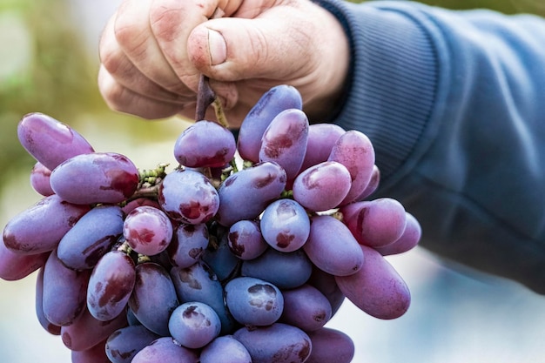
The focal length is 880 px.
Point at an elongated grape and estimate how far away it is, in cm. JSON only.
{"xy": [95, 178], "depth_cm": 35.9}
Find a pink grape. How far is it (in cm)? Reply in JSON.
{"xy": [376, 287], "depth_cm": 36.9}
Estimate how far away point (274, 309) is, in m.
0.356
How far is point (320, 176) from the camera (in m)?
0.358
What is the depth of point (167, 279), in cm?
36.1
